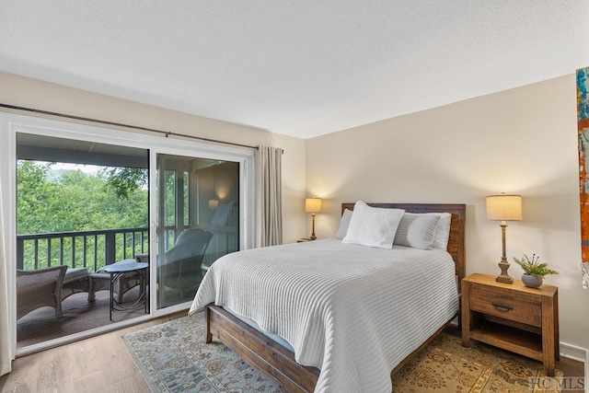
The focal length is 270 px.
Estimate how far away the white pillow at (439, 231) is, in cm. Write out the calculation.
Edge pixels: (445, 212), (445, 250)
Actual span ≈ 40.7 cm
Apparent span = 250 - 212 = 38 px
Depth = focal length × actual span / apparent span = 270 × 40.7 / 38 = 289.2 cm
